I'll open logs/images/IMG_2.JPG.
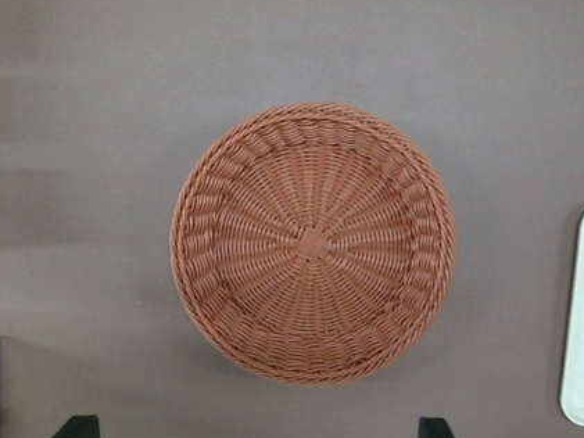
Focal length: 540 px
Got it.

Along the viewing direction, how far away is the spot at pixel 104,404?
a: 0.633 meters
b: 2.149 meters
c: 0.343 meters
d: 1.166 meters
a: 0.633 meters
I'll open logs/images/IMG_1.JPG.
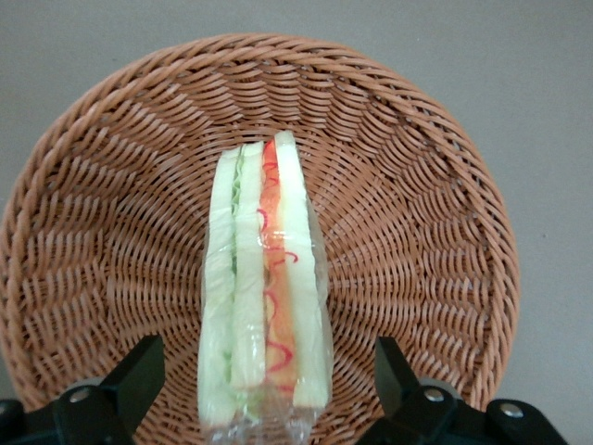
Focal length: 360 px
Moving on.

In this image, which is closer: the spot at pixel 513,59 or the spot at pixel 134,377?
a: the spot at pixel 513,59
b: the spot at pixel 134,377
b: the spot at pixel 134,377
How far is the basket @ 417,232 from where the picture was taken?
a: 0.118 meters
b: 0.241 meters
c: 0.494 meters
b: 0.241 meters
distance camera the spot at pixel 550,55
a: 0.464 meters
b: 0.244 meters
b: 0.244 meters
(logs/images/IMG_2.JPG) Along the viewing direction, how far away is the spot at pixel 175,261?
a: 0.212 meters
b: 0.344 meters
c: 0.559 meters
c: 0.559 meters
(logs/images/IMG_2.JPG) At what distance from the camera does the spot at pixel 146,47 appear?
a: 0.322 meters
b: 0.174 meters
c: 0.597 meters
c: 0.597 meters
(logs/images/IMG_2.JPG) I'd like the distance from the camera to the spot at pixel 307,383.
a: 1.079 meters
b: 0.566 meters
b: 0.566 meters
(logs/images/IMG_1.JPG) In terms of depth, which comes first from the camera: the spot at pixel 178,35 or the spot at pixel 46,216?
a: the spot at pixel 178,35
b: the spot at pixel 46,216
b: the spot at pixel 46,216
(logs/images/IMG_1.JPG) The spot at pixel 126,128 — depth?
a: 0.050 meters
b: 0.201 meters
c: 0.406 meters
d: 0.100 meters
b: 0.201 meters
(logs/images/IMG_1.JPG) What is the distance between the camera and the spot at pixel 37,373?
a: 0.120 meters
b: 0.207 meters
b: 0.207 meters
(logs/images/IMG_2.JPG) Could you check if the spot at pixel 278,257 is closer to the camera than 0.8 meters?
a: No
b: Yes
b: Yes
